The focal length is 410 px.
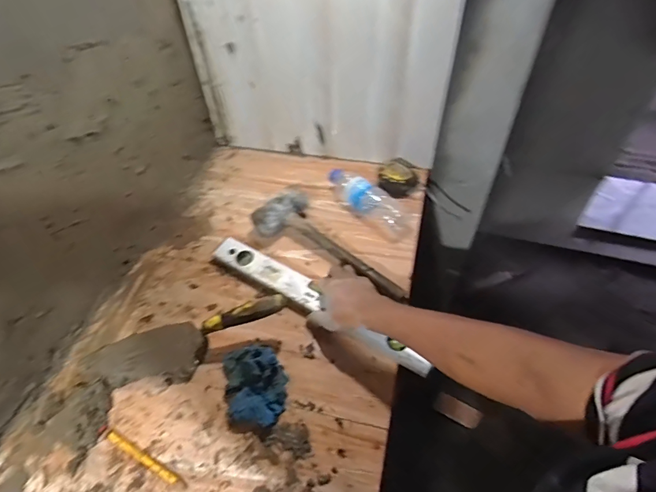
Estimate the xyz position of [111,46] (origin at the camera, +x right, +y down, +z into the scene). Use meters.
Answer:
(-0.371, -0.342, 0.701)

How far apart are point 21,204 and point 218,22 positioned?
0.531 meters

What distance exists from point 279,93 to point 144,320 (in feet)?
1.866

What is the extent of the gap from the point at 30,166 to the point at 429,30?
2.283 ft

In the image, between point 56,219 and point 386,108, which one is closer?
point 56,219

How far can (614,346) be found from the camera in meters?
1.993

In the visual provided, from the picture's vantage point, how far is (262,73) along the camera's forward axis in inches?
35.72

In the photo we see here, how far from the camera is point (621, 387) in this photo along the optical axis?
0.324m

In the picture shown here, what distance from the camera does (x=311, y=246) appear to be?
82.3 cm

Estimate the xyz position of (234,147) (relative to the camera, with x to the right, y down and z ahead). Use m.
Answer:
(-0.251, -0.265, 1.099)

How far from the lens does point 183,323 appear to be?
0.725m

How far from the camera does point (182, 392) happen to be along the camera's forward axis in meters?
0.642

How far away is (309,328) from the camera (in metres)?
0.707

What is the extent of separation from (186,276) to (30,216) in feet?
0.903

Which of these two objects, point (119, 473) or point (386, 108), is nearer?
point (119, 473)

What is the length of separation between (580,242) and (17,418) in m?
2.211

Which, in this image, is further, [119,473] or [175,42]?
[175,42]

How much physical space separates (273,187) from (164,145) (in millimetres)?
258

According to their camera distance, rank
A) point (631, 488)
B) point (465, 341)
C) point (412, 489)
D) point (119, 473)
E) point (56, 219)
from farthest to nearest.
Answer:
point (412, 489)
point (56, 219)
point (119, 473)
point (465, 341)
point (631, 488)

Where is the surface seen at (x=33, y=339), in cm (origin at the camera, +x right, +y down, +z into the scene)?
(-45.6, 14.5, 63.3)

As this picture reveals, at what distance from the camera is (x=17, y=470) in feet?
1.903

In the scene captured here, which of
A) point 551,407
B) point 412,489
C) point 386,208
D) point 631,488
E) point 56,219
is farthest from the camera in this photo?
point 412,489

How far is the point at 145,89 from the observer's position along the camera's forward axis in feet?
2.695
